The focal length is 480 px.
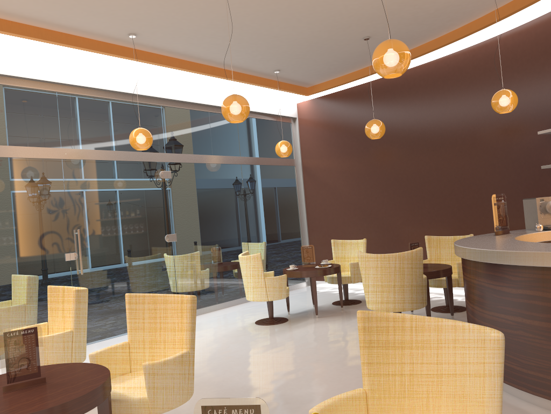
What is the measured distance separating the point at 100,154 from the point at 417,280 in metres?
4.56

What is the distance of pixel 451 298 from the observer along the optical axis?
604 cm

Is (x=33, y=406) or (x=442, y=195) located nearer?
(x=33, y=406)

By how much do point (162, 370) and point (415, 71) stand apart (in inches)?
269

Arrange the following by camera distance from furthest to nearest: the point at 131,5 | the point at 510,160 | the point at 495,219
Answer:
the point at 510,160
the point at 131,5
the point at 495,219

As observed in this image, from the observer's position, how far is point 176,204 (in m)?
7.64

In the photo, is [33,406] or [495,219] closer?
[33,406]

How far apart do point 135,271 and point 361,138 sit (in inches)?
185

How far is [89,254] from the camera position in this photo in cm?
651

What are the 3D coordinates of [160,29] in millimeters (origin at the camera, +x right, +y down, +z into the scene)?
(-1473, -2267, 6120)

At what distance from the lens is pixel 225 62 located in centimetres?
761

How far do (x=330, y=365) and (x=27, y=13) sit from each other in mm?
5023

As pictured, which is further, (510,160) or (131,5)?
(510,160)

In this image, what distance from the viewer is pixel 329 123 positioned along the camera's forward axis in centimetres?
943

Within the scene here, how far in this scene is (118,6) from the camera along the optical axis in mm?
5373

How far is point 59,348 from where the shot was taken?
4.00 m

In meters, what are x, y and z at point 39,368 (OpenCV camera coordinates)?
(-1.31, 0.90, 2.64)

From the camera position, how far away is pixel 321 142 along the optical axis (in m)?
9.58

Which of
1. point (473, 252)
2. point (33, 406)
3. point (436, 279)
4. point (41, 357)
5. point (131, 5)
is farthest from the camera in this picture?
point (436, 279)

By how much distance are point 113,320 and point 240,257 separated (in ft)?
6.53

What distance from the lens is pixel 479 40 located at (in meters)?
7.27

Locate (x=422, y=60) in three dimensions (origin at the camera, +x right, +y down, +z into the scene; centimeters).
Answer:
(247, -245, 802)

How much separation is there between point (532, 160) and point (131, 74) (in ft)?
19.2
